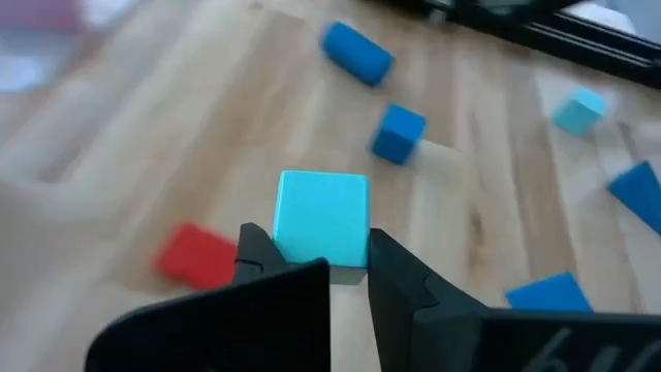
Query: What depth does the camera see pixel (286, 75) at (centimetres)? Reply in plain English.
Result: The camera is separated from pixel (286, 75) by 29.3 centimetres.
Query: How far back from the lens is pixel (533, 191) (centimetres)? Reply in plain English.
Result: Looking through the camera, pixel (533, 191) is about 28.0 centimetres away.
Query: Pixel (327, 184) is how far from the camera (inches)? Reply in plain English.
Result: Pixel (327, 184) is at a depth of 4.2 inches.
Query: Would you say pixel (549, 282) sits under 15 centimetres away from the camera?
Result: nope
